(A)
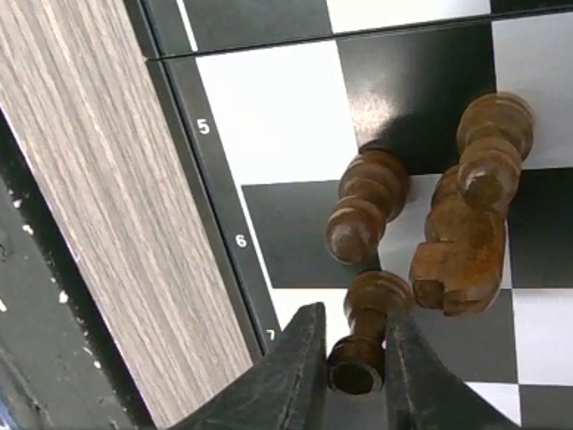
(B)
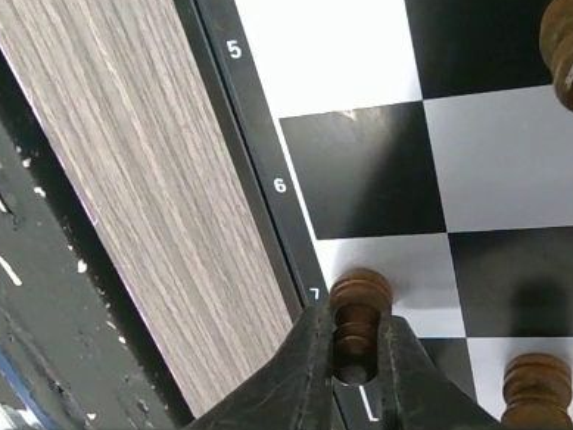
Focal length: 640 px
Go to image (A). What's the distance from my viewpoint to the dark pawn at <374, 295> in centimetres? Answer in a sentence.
The range from the camera to the dark pawn at <374, 295> is 14.5 cm.
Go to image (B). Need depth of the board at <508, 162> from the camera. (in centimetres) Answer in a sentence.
From where the picture was taken, the board at <508, 162> is about 12.5 cm away.
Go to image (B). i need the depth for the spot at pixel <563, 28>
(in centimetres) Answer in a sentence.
In camera coordinates, the spot at pixel <563, 28> has a depth of 9.9 cm.
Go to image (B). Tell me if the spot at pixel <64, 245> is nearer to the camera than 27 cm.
Yes
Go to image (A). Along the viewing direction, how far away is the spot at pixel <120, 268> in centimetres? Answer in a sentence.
The spot at pixel <120, 268> has a depth from the camera of 21.3 cm.
